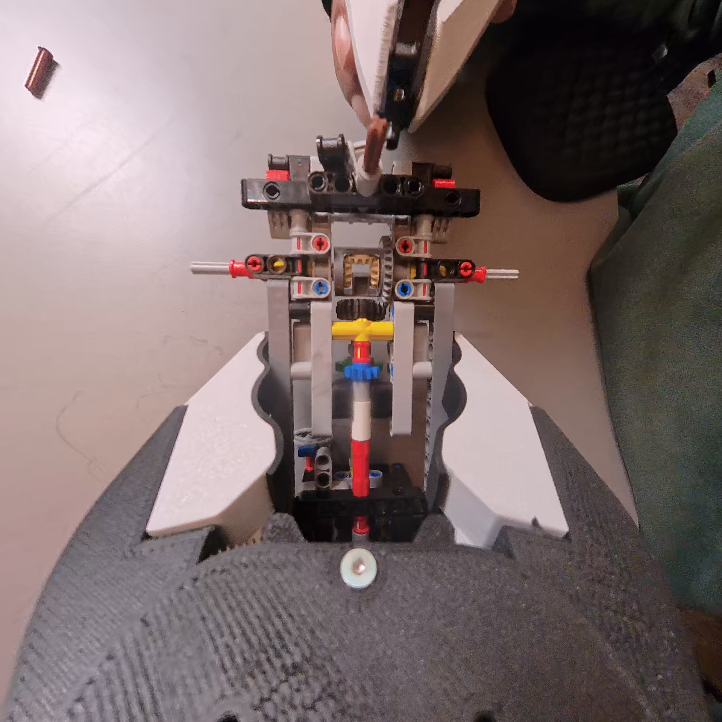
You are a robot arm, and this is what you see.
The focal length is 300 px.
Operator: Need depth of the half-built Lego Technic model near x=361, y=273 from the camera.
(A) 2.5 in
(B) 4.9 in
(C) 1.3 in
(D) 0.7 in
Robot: B
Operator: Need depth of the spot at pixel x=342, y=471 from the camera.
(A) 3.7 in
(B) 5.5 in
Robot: B
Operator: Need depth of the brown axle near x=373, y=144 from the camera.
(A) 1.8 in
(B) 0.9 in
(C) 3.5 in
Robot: C
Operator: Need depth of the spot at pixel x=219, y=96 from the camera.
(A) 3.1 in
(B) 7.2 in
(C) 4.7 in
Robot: B
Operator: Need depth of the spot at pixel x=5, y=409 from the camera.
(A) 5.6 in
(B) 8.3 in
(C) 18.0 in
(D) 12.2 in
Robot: A
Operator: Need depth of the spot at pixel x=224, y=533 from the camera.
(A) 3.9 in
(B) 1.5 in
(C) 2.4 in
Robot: C
